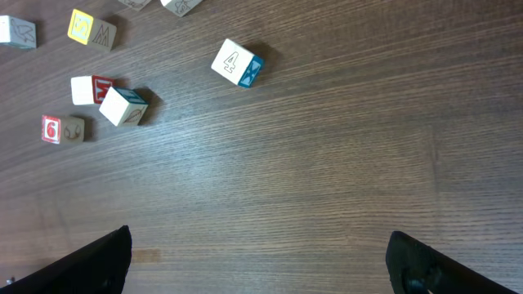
Distance from camera: which is greater, the cube near column 91, row 31 or the block near column 237, row 64?
=> The cube
would the block near column 237, row 64 be more than 7.1cm across
=> No
